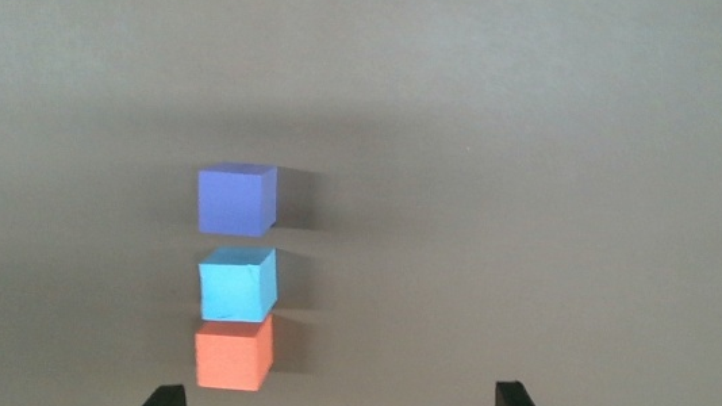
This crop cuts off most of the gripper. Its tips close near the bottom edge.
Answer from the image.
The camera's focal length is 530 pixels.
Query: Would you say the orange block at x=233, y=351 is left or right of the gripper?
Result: left
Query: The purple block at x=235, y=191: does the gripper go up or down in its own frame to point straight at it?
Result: up
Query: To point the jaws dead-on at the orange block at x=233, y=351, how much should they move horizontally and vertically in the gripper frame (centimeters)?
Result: 13.3 cm left; 13.6 cm down
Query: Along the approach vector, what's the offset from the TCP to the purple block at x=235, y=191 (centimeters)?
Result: 33.2 cm
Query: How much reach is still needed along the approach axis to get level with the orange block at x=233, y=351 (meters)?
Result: 0.359 m
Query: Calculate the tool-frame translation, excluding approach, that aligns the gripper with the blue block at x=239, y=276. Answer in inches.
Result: 4.7 in left; 2.1 in down
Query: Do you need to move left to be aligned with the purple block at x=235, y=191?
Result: yes
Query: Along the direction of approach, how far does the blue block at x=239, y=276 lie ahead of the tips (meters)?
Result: 0.345 m
